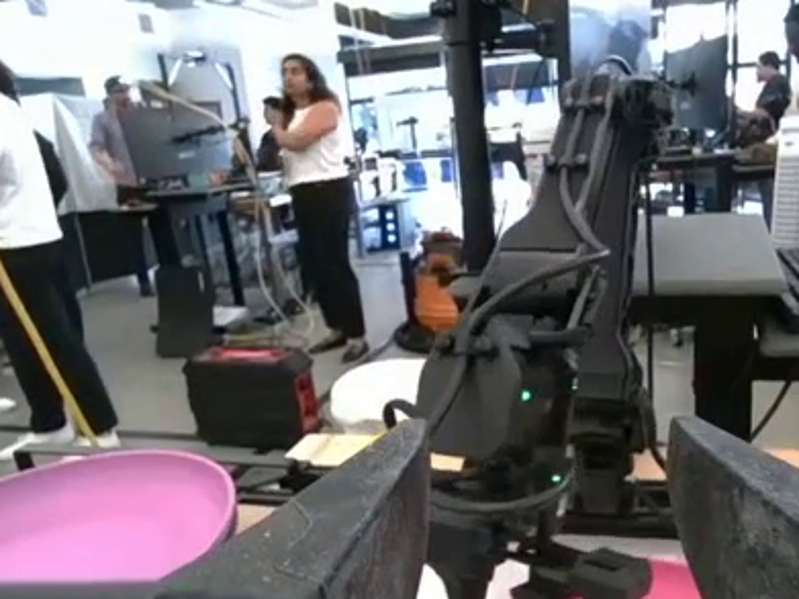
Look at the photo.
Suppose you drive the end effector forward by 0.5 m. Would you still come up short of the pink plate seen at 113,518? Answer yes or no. No
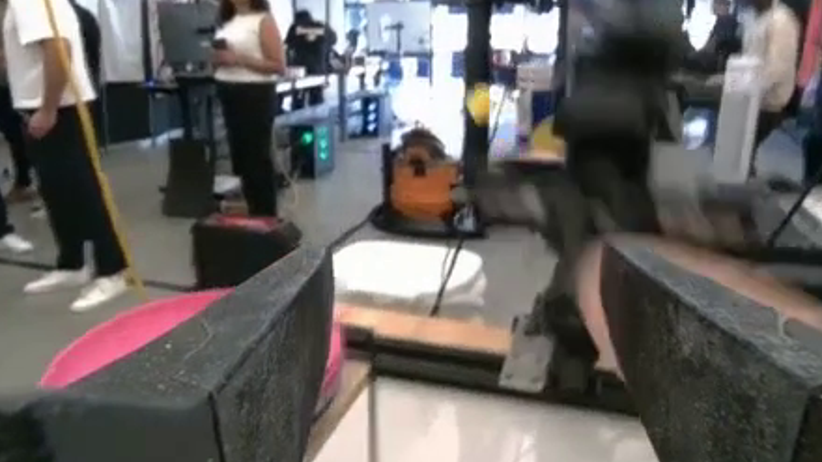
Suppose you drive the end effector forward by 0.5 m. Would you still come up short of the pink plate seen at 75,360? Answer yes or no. No
